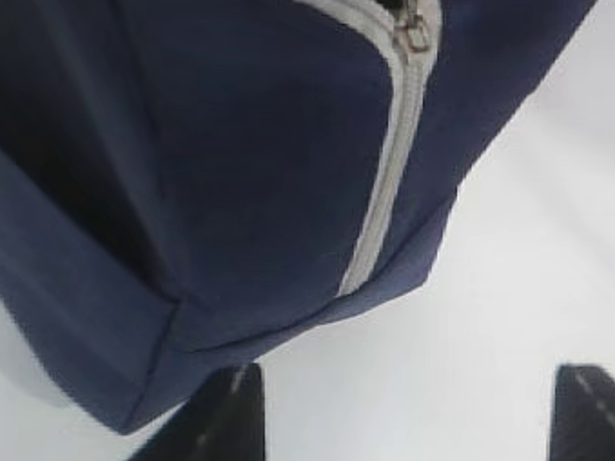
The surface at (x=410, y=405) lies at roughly 36.1 cm from the camera.
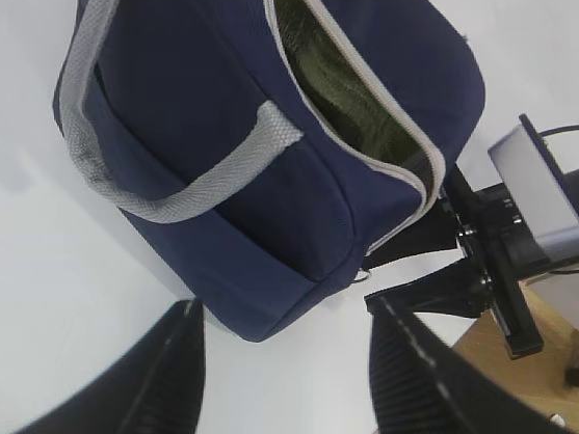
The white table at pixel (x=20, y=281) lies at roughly 34.3 cm from the camera.
